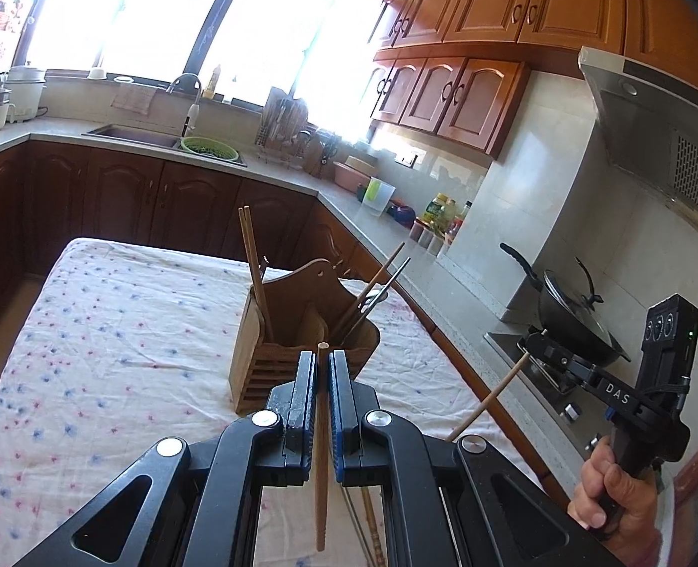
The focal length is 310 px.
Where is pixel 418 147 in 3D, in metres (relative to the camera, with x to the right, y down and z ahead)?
(0.427, -0.802, 1.683)

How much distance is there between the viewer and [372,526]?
10.26 inches

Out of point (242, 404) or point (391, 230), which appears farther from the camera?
point (391, 230)

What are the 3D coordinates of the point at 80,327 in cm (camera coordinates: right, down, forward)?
(-35.3, 6.0, 29.2)

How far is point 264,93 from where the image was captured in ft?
5.385

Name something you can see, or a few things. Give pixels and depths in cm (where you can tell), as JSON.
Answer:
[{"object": "black wok", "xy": [569, 319], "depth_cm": 59.0}, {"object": "sink", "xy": [134, 136]}, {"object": "wooden utensil holder", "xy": [301, 339]}, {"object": "floral tablecloth", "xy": [124, 344], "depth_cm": 31.7}, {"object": "wooden chopstick", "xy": [320, 454]}]

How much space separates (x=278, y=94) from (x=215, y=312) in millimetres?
1464

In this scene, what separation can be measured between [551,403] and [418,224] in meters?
0.926

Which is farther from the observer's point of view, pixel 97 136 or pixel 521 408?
pixel 97 136

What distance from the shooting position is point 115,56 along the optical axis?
42.09 inches

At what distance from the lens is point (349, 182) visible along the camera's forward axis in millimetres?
1734

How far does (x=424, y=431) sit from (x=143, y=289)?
0.501 metres

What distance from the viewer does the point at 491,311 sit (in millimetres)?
933

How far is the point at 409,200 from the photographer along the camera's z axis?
1691 mm

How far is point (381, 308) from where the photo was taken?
734 millimetres

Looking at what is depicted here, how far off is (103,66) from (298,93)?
133.1 cm

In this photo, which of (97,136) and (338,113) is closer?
(97,136)

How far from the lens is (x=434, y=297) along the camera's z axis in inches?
31.78
